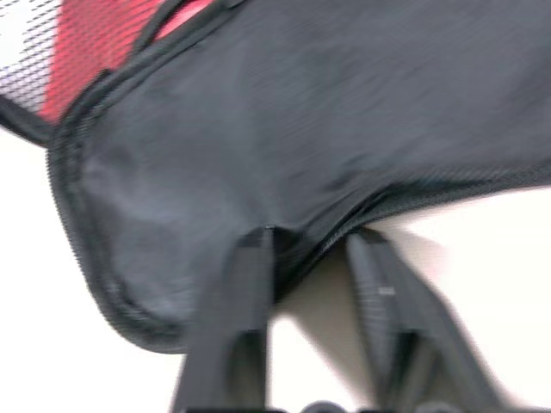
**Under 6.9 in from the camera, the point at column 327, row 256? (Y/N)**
Y

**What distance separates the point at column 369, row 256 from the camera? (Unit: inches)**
3 in

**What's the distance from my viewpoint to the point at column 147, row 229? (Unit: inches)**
4 in

